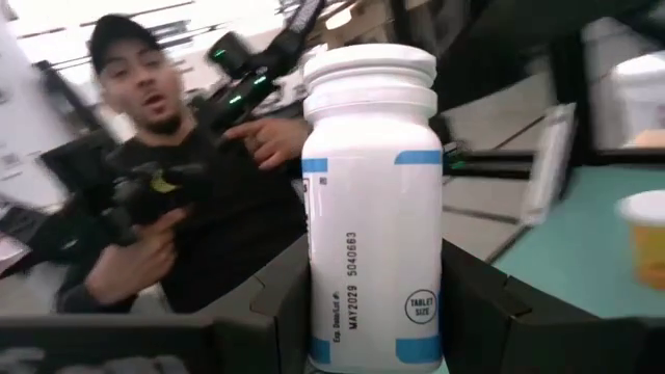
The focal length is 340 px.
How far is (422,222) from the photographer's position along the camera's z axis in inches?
3.24

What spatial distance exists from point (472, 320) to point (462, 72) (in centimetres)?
13.5

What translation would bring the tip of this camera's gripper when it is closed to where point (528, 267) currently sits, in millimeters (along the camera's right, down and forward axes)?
(177, 57, 212)

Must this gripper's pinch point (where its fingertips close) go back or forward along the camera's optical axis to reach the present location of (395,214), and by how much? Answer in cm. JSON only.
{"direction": "back", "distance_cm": 2.9}

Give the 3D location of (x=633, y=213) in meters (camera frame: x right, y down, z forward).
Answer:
(0.223, 0.018, 0.248)

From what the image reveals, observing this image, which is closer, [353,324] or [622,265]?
[353,324]

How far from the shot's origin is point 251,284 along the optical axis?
0.071 metres

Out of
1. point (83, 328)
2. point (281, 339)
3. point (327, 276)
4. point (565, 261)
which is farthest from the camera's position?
point (565, 261)

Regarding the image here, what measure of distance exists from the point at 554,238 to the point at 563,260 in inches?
1.52

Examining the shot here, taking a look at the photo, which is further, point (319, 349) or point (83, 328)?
point (319, 349)

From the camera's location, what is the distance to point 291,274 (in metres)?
0.075

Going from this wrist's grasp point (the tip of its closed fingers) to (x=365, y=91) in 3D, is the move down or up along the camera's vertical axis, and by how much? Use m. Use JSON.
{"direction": "up", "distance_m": 0.042}

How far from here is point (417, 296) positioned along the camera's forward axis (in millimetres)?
81

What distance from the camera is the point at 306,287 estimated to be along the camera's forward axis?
0.083 metres

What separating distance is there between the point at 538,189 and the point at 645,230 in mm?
154

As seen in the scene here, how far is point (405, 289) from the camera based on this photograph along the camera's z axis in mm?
80

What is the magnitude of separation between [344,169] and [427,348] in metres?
0.048

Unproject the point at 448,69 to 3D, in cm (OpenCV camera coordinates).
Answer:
(5.6, -5.9, 16.5)

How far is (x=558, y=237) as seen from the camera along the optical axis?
345 millimetres

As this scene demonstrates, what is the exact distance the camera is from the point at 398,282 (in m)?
0.080

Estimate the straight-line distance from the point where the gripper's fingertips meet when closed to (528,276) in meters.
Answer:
0.271

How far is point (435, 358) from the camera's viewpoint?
83 millimetres

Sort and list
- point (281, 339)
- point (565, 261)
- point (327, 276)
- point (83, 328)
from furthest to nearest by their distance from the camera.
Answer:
point (565, 261), point (327, 276), point (281, 339), point (83, 328)

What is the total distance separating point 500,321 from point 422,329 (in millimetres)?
24

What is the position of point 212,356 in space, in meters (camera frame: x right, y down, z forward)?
(-0.014, 0.019, 0.037)

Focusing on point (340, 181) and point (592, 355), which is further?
point (340, 181)
